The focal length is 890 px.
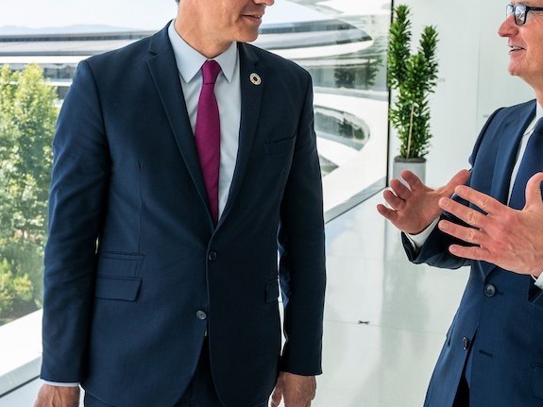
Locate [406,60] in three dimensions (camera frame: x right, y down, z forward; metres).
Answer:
(1.87, -1.99, 12.58)

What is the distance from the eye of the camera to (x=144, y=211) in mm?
1840

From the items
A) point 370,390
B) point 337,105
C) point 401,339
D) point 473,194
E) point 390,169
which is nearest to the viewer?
point 473,194

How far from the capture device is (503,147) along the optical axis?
1.91 m

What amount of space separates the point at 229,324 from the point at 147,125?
459 mm

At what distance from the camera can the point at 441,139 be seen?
13.8 m

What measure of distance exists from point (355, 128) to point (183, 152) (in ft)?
36.7

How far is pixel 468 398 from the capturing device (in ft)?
5.99

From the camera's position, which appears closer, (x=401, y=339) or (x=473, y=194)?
(x=473, y=194)

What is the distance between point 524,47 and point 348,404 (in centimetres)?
304

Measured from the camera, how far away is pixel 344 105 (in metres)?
12.4

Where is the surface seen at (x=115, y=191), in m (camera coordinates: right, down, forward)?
(-0.33, -0.03, 1.85)

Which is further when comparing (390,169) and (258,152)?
(390,169)

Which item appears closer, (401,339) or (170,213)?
(170,213)

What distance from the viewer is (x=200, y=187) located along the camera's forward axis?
184 cm

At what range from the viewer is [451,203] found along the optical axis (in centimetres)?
148

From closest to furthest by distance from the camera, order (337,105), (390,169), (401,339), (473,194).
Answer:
1. (473,194)
2. (401,339)
3. (337,105)
4. (390,169)

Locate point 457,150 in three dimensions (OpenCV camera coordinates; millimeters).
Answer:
(2816, -806, 13817)

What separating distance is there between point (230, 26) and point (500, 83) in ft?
40.7

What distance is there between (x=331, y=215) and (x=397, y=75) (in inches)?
106

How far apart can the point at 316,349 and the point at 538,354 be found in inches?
22.4

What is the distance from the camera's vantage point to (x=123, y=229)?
1.85 meters

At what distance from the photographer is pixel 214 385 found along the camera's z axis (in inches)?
74.4
